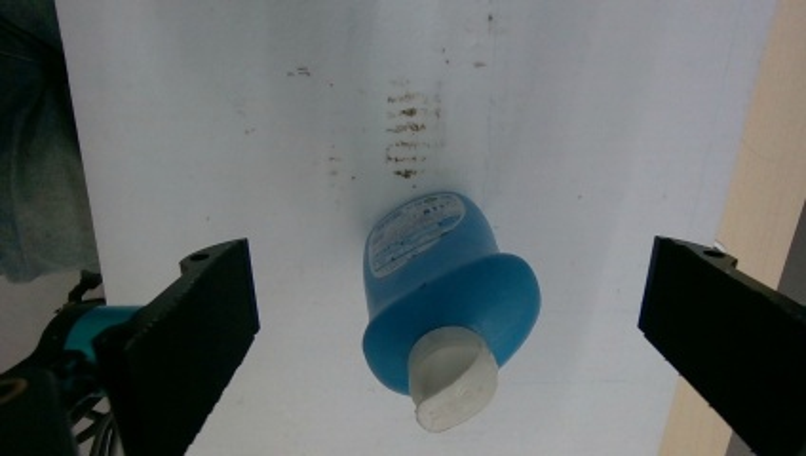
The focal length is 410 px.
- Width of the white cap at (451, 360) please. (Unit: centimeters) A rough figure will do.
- roughly 3 centimeters
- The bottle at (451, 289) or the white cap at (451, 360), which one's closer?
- That would be the white cap.
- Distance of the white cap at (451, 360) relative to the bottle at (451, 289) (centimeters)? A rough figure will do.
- approx 3 centimeters
